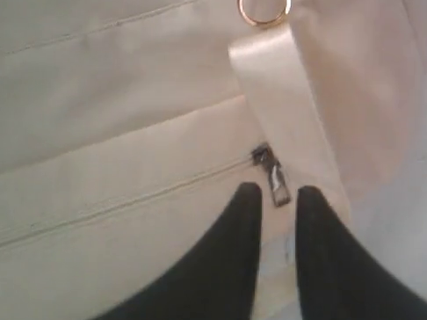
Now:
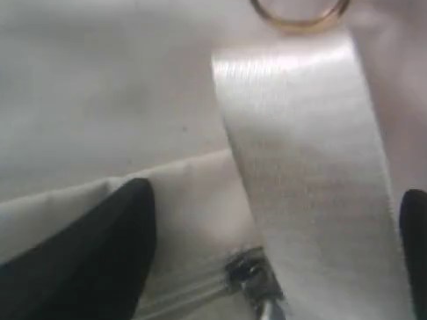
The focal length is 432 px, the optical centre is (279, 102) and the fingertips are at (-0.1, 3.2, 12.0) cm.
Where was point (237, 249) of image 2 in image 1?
[255, 144]
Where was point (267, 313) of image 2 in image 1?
[274, 172]
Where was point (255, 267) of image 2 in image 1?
[264, 153]
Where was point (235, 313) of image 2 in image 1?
[258, 174]
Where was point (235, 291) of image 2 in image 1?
[257, 163]
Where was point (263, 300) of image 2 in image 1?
[271, 167]
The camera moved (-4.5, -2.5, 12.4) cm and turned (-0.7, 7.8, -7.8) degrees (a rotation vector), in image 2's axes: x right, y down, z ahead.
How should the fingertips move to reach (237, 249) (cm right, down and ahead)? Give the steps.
Match in image 1: (255, 144)
Lens distortion: small
Without the rotation = (255, 144) rotated by (0.7, -7.8, 7.8) degrees = (190, 132)
Parallax in y = 132 − 249 = -117 px
Pixels from centre = 132 − 102 = 30 px
Depth = (focal length × move down − pixels from centre × move ahead) / parallax = (432 × (-2.5) − 30 × 12.4) / (-117) = (-1080 − 372) / (-117) = -1452 / (-117) = 12.4 cm
Right of the camera = (x − centre x) × depth / focal length = (237 − 279) × 12.4 / 432 = -1.2 cm
Down from the camera = (y − centre y) × depth / focal length = (249 − 102) × 12.4 / 432 = 4.2 cm
Offset = (right, down, depth) − fingertips = (-1.2, 4.2, 12.4) − (-0.1, 3.2, 12.0) = (-1.1, 1.0, 0.4) cm
Between the fingers? maybe
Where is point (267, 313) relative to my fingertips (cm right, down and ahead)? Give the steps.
Match in image 1: (274, 172)
Lens distortion: small
Without the rotation = (274, 172) rotated by (0.7, -7.8, 7.8) degrees = (206, 162)
Parallax in y = 162 − 313 = -151 px
Pixels from centre = 162 − 102 = 60 px
Depth = (focal length × move down − pixels from centre × move ahead) / parallax = (432 × (-2.5) − 60 × 12.4) / (-151) = (-1080 − 744) / (-151) = -1824 / (-151) = 12.1 cm
Right of the camera = (x − centre x) × depth / focal length = (267 − 279) × 12.1 / 432 = -0.3 cm
Down from the camera = (y − centre y) × depth / focal length = (313 − 102) × 12.1 / 432 = 5.9 cm
Offset = (right, down, depth) − fingertips = (-0.3, 5.9, 12.1) − (-0.1, 3.2, 12.0) = (-0.2, 2.7, 0.1) cm
Between the fingers? no
